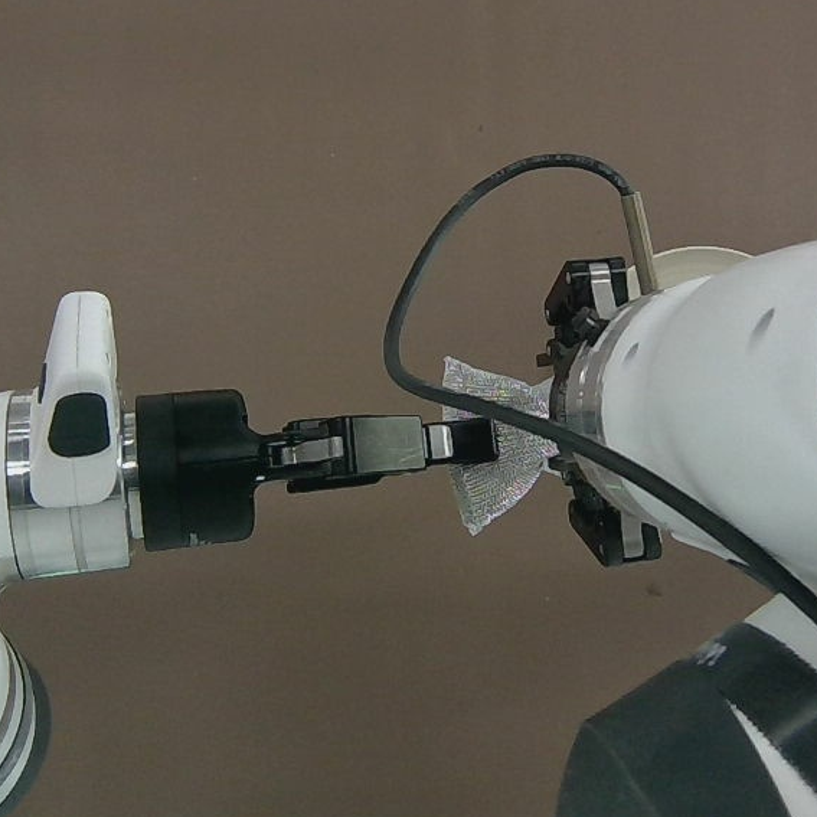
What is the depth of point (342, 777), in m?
0.82
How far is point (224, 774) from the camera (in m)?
0.81
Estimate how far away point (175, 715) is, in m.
0.82
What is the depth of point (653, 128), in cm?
88.0
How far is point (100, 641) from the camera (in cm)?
82.9
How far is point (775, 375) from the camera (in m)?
0.21
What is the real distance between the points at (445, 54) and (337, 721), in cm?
58.4
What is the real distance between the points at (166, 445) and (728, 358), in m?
0.29
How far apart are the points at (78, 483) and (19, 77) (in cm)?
59.8
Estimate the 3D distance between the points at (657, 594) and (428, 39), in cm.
52.7
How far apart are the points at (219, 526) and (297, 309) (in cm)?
41.9
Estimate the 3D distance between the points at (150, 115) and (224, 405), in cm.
51.0
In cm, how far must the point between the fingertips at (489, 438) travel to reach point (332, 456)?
10.7
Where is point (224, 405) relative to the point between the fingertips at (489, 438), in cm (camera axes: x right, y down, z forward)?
-12.5, -2.1, -5.8
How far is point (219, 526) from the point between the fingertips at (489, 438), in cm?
14.5
